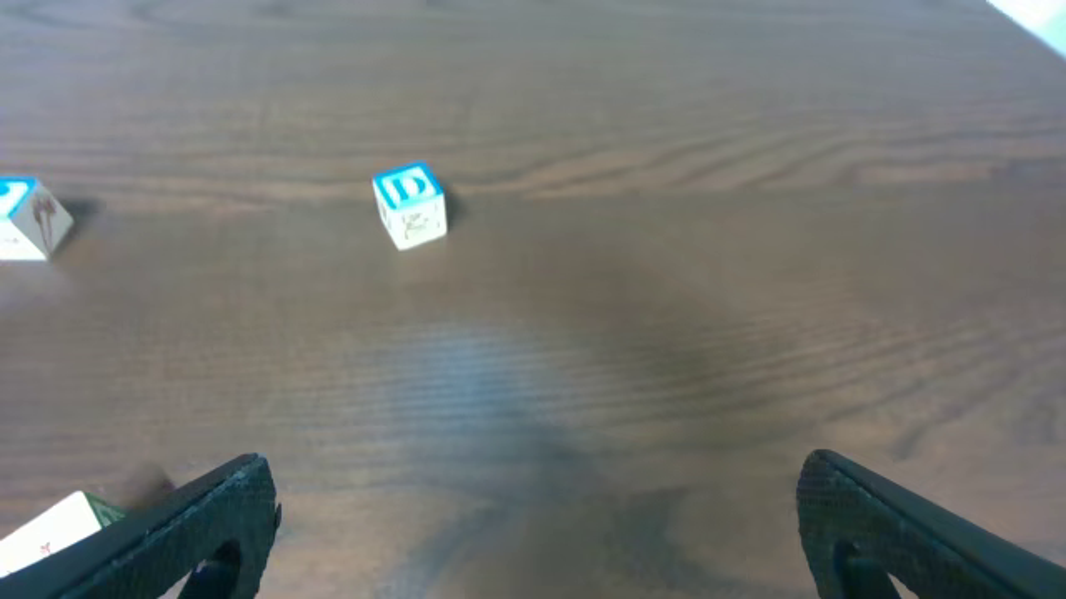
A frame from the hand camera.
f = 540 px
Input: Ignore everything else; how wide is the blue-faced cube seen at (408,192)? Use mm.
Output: Around 35 millimetres.
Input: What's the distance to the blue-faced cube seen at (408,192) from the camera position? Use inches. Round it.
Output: Around 11 inches.
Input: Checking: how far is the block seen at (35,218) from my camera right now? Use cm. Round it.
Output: Around 27 centimetres.
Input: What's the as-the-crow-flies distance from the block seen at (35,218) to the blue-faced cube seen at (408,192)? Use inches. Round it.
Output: Around 8 inches.
